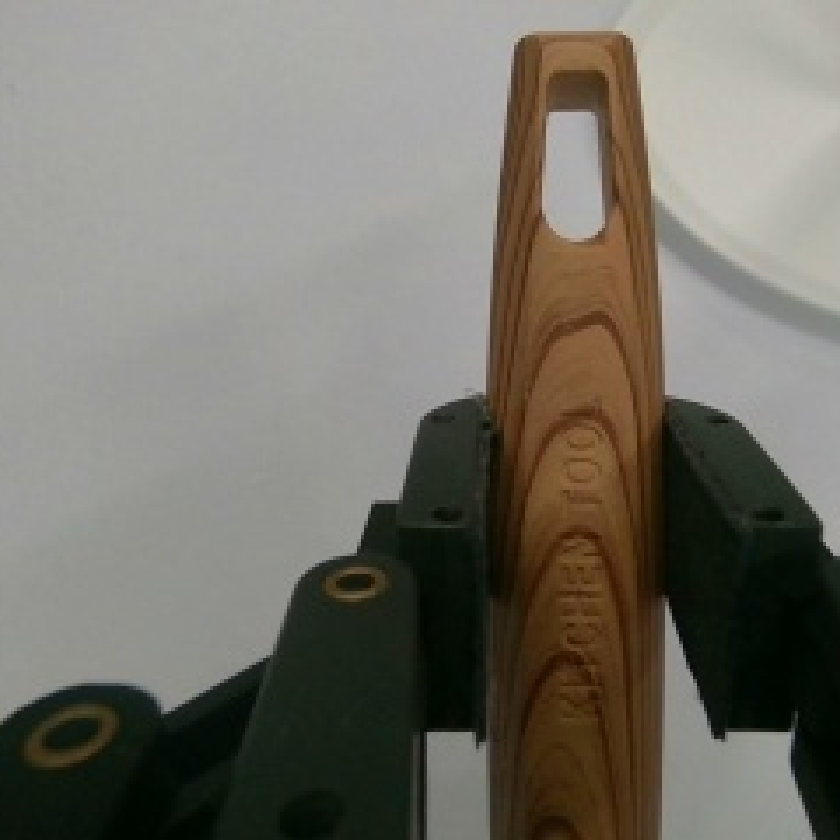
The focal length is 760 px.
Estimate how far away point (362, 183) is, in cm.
26.1
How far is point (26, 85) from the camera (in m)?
0.278
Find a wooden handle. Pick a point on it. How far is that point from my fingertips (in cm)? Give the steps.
Where the fingertips would meet: at (558, 470), depth ≈ 11.4 cm
Wooden handle: at (572, 355), depth ≈ 9.5 cm
Forward = object depth - fingertip depth = 9.5 - 11.4 = -1.9 cm
Right of the fingertips ≈ 0.0 cm
Down from the fingertips ≈ -1.6 cm
Distance = √(forward² + right² + down²) = √((-1.9)² + 0.0² + (-1.6)²) = 2.5 cm
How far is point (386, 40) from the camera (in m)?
0.299
